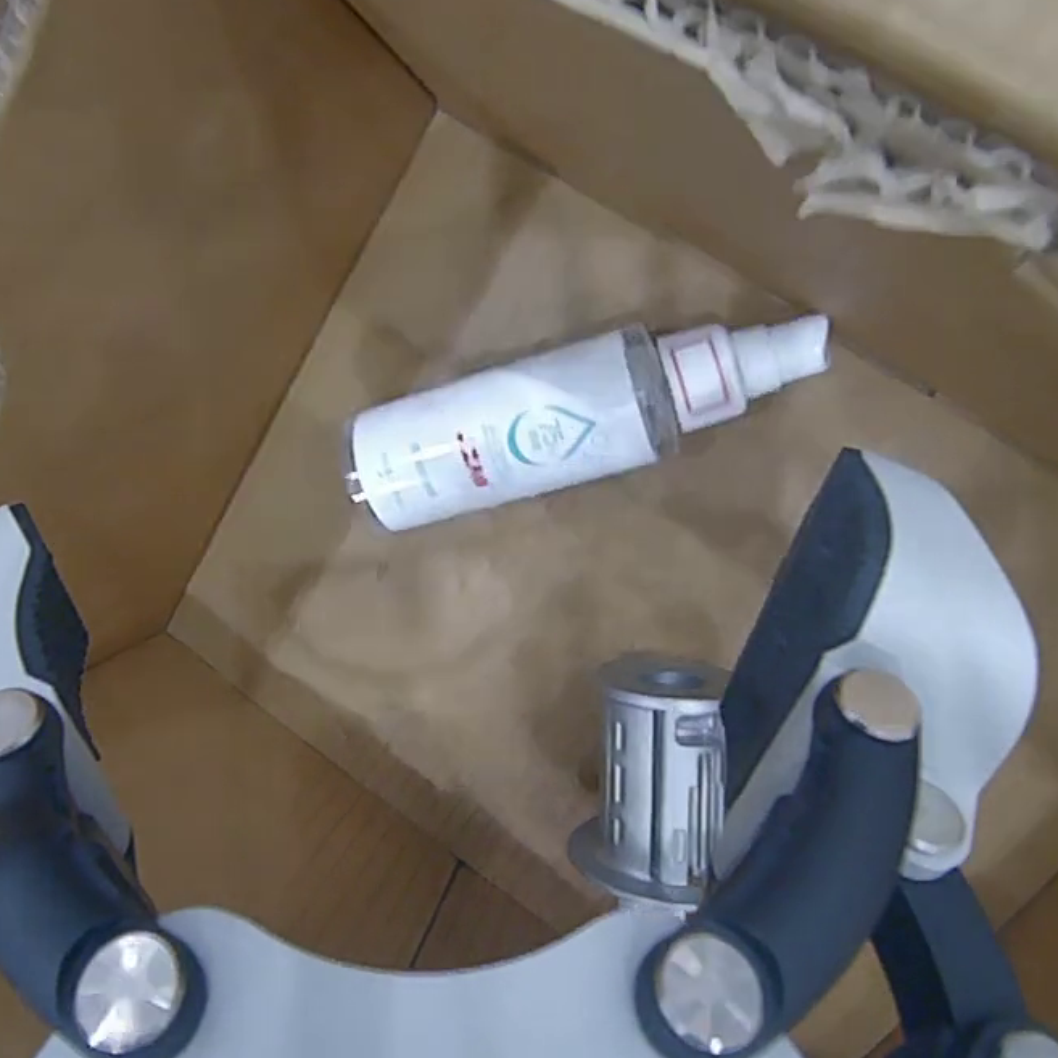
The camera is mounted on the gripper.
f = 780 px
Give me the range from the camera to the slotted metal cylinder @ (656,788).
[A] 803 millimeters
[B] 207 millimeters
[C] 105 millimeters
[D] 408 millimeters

B

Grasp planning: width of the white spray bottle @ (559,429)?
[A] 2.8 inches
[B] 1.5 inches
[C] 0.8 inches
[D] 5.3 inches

B

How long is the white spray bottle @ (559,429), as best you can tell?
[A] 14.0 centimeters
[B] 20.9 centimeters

A

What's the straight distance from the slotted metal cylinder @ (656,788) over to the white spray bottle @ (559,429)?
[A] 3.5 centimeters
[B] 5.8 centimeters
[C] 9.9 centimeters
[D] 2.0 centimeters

C

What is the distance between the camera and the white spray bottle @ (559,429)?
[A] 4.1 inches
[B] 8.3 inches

B

